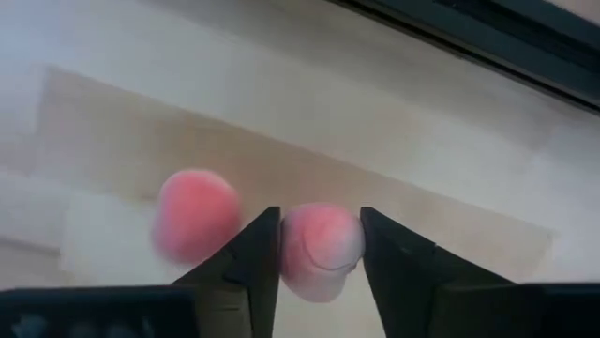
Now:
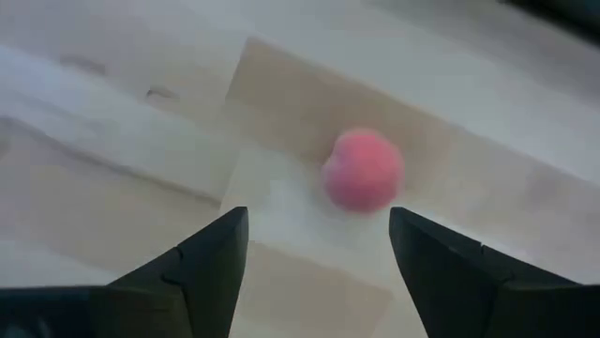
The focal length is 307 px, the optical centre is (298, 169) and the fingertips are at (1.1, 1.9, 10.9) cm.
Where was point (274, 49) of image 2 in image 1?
[87, 82]
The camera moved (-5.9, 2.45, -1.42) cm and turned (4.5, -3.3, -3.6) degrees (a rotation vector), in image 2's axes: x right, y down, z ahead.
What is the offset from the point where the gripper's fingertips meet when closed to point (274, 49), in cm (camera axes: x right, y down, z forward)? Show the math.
In image 1: (87, 82)
Lens distortion: small
Without the rotation = (87, 82) rotated by (-4.5, 3.3, 3.6) degrees = (121, 98)
Disparity in x = 121 - 274 = -153 px
Pixels from centre = 121 - 298 = -177 px
Depth = (focal length * move right - pixels from centre * move ahead) / disparity = (307 * (-5.9) - (-177) * (-1.42)) / (-153) = (-1811.3 - 251.34) / (-153) = -2062.64 / (-153) = 13.5 cm
Right of the camera = (x - centre x) * depth / focal length = (274 - 298) * 13.5 / 307 = -1.1 cm
Down from the camera = (y - centre y) * depth / focal length = (49 - 169) * 13.5 / 307 = -5.3 cm
Offset = (right, down, depth) - fingertips = (-1.1, -5.3, 13.5) - (1.1, 1.9, 10.9) = (-2.2, -7.2, 2.6) cm
Between the fingers? no
